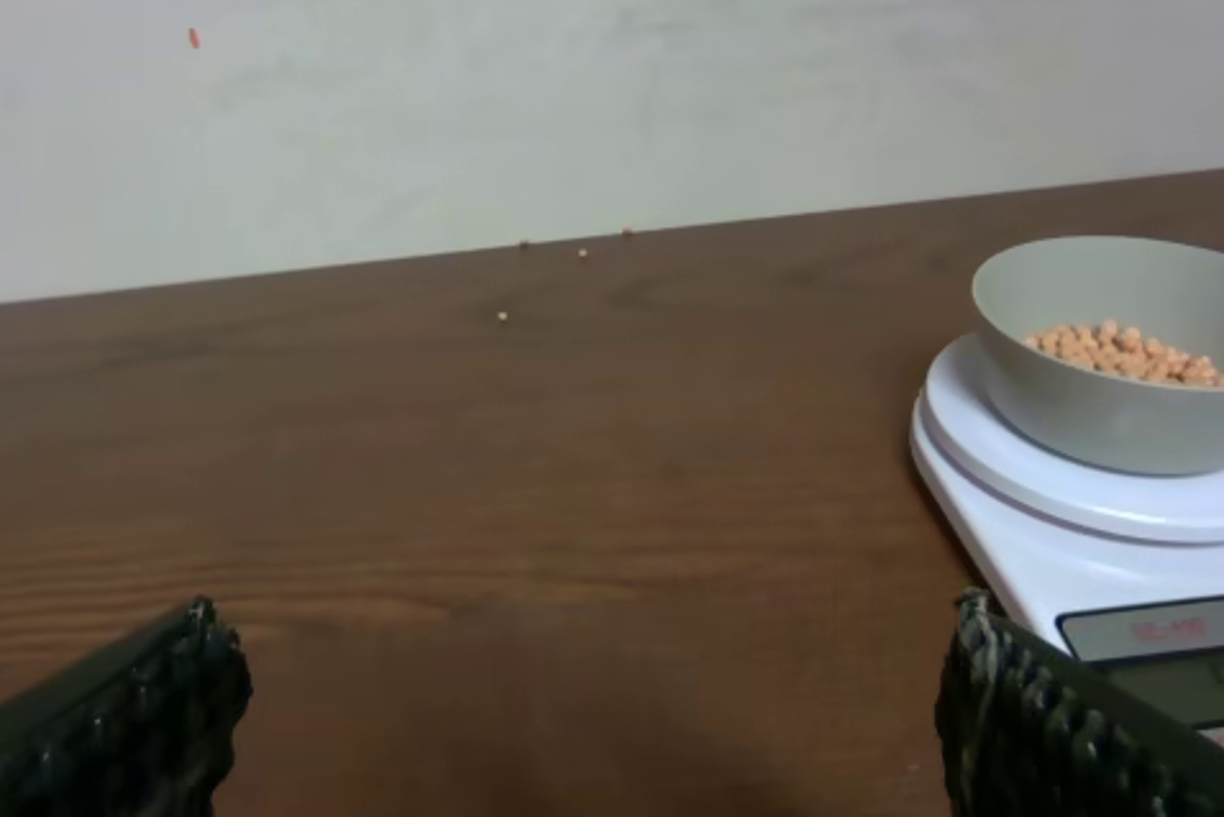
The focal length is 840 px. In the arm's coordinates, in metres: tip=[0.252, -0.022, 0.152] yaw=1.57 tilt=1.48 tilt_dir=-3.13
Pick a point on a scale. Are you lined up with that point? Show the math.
Scale: pixel (1215, 582)
Spot straight below the gripper: below the picture
Gap right in the picture ≈ 0.191 m
Gap up in the picture ≈ 0.132 m
Picture right, in the arm's axes = (cos(yaw), sin(yaw)) = (cos(1.57), sin(1.57)) = (0.001, 1.000)
Picture up, in the arm's axes = (-sin(yaw), cos(yaw)) = (-1.000, 0.001)
Move = gap right × picture right + gap up × picture up = 0.191 × (0.001, 1.000) + 0.132 × (-1.000, 0.001) = (-0.132, 0.191) m
Target = tip + move = (0.252, -0.022) + (-0.132, 0.191) = (0.120, 0.169) m
Length of the move = √((-0.132)² + 0.191²) = 0.232 m
Lined up (within 0.02 m)? 0.232 ≥ 0.02, so no
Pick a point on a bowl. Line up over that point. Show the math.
Bowl: pixel (1202, 300)
Spot straight below the gripper: below the picture
Gap right in the picture ≈ 0.236 m
Gap up in the picture ≈ 0.236 m
Picture right, in the arm's axes = (cos(yaw), sin(yaw)) = (cos(1.57), sin(1.57)) = (0.001, 1.000)
Picture up, in the arm's axes = (-sin(yaw), cos(yaw)) = (-1.000, 0.001)
Move = gap right × picture right + gap up × picture up = 0.236 × (0.001, 1.000) + 0.236 × (-1.000, 0.001) = (-0.236, 0.236) m
Target = tip + move = (0.252, -0.022) + (-0.236, 0.236) = (0.016, 0.214) m
Length of the move = √((-0.236)² + 0.236²) = 0.334 m
Lined up to begin with (within 0.02 m)? 0.334 ≥ 0.02, so no
